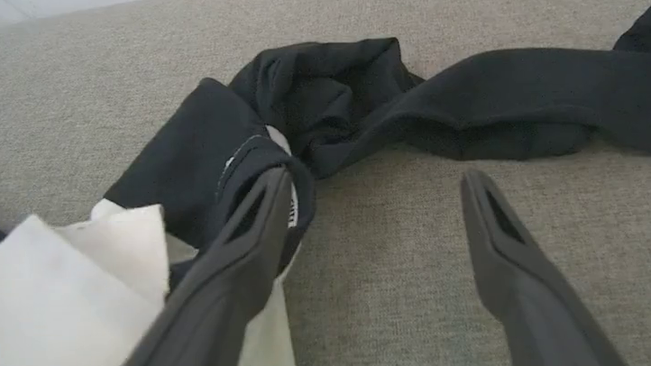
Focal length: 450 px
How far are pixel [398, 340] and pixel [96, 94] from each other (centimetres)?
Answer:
Approximately 24.9 cm
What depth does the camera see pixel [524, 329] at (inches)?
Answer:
Approximately 3.0 in
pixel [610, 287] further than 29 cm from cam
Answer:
No
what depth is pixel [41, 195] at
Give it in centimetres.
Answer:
Approximately 25.3 cm
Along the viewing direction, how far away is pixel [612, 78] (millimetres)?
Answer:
Approximately 190 mm
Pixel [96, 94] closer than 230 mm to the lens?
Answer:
No
